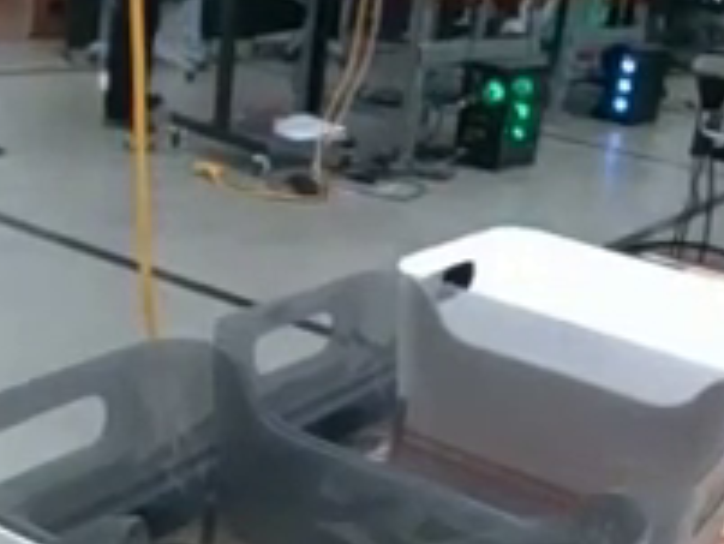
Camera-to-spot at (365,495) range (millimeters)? 392 mm.
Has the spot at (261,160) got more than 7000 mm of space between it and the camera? No.
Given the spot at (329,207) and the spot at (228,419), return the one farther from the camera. The spot at (329,207).
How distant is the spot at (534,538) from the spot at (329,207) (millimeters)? 3404 mm.
